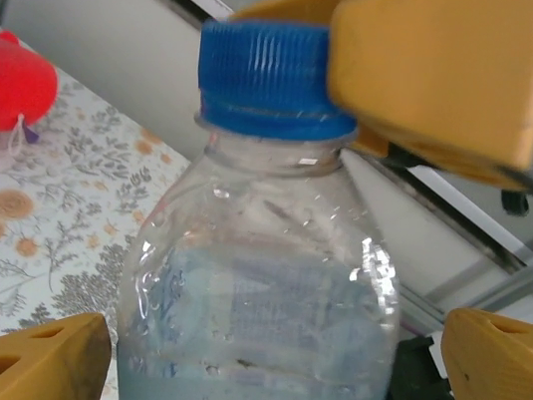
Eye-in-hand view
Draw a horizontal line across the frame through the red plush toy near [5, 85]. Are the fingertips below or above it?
In the frame, the fingertips are below the red plush toy near [5, 85].
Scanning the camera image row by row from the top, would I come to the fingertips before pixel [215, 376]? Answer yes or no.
Yes.
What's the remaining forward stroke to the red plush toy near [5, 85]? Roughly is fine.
The red plush toy near [5, 85] lies ahead of the gripper tips, along the gripper axis, by 34 centimetres.
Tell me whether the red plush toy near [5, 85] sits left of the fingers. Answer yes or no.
yes
